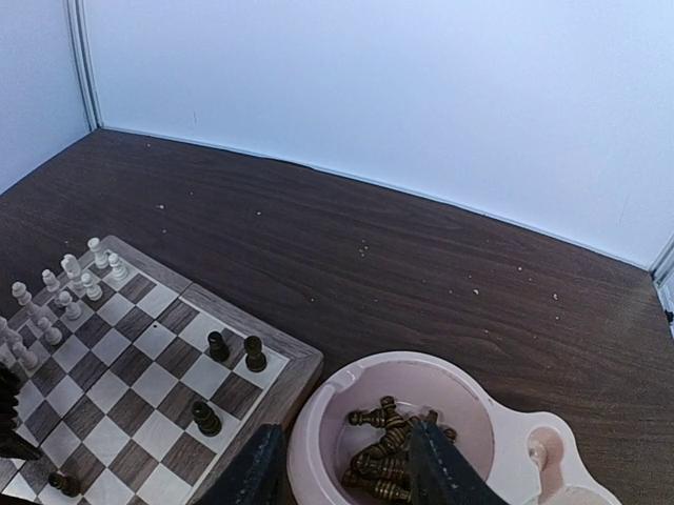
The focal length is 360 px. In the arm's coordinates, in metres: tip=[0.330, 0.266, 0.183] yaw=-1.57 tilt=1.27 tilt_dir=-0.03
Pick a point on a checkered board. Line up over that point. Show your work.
Checkered board: pixel (106, 400)
Spot straight below the gripper: (333, 501)
Offset right in the picture ≈ -0.177 m
Offset up in the picture ≈ 0.055 m
Picture right, in the arm's axes = (cos(yaw), sin(yaw)) = (cos(-1.57), sin(-1.57)) = (0.001, -1.000)
Picture up, in the arm's axes = (-sin(yaw), cos(yaw)) = (1.000, 0.001)
Move = offset right × picture right + offset up × picture up = -0.177 × (0.001, -1.000) + 0.055 × (1.000, 0.001) = (0.055, 0.177) m
Target = tip + move = (0.330, 0.266) + (0.055, 0.177) = (0.385, 0.443) m
Distance to move = √(0.055² + 0.177²) = 0.185 m
Already lined up (within 0.02 m)? 0.185 ≥ 0.02, so no
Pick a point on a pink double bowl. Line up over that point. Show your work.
Pink double bowl: pixel (524, 455)
Spot straight below the gripper: (333, 501)
Offset right in the picture ≈ 0.132 m
Offset up in the picture ≈ 0.020 m
Picture right, in the arm's axes = (cos(yaw), sin(yaw)) = (cos(-1.57), sin(-1.57)) = (0.001, -1.000)
Picture up, in the arm's axes = (-sin(yaw), cos(yaw)) = (1.000, 0.001)
Move = offset right × picture right + offset up × picture up = 0.132 × (0.001, -1.000) + 0.020 × (1.000, 0.001) = (0.020, -0.132) m
Target = tip + move = (0.330, 0.266) + (0.020, -0.132) = (0.350, 0.134) m
Distance to move = √(0.020² + (-0.132)²) = 0.134 m
Already lined up (within 0.02 m)? 0.134 ≥ 0.02, so no
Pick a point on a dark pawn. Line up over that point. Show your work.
Dark pawn: pixel (209, 423)
Spot straight below the gripper: (333, 501)
Offset right in the picture ≈ -0.083 m
Offset up in the picture ≈ 0.046 m
Picture right, in the arm's axes = (cos(yaw), sin(yaw)) = (cos(-1.57), sin(-1.57)) = (0.001, -1.000)
Picture up, in the arm's axes = (-sin(yaw), cos(yaw)) = (1.000, 0.001)
Move = offset right × picture right + offset up × picture up = -0.083 × (0.001, -1.000) + 0.046 × (1.000, 0.001) = (0.046, 0.083) m
Target = tip + move = (0.330, 0.266) + (0.046, 0.083) = (0.376, 0.349) m
Distance to move = √(0.046² + 0.083²) = 0.095 m
Already lined up (within 0.02 m)? 0.095 ≥ 0.02, so no
